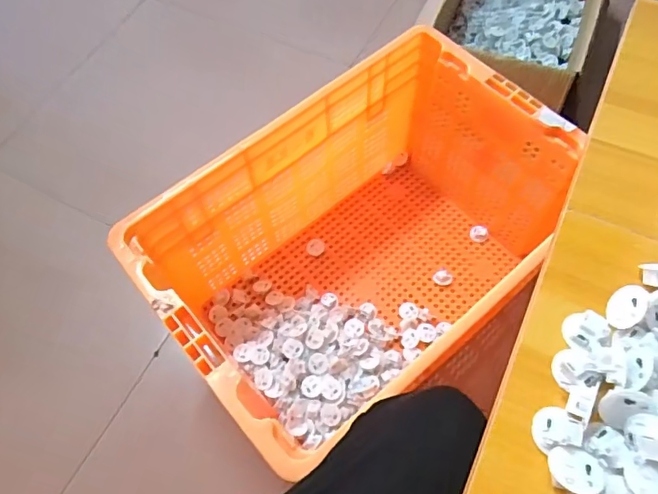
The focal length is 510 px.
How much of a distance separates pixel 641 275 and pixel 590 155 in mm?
120

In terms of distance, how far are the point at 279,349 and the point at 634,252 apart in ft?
1.84

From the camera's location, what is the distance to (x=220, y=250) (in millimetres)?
850

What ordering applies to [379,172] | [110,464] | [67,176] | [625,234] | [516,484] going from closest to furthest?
[516,484] < [625,234] < [110,464] < [379,172] < [67,176]

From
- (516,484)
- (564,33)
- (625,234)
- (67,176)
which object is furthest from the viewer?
(67,176)

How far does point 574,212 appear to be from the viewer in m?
0.43

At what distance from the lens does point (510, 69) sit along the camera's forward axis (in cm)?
95.0

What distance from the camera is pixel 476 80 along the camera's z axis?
0.76 meters

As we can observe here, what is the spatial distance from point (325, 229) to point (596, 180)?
594 mm

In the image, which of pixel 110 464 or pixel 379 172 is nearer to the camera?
pixel 110 464

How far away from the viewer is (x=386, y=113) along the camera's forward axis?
914 millimetres

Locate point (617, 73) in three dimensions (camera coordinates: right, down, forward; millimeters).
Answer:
(287, -173, 510)

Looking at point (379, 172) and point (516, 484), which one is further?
point (379, 172)

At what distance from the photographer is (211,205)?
75.8cm

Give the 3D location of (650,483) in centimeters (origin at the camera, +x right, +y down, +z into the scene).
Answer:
(19.7, 14.4, 31.5)

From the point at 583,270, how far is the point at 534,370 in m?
0.10

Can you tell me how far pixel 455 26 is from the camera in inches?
47.69

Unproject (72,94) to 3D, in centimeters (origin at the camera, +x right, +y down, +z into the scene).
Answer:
(-72.1, -42.8, 142.8)

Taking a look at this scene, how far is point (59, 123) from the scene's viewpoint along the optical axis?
4.685 ft

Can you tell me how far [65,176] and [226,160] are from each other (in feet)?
3.38

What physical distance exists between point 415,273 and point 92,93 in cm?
111.7

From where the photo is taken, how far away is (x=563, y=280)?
0.41m

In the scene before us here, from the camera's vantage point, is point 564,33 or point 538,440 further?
point 564,33
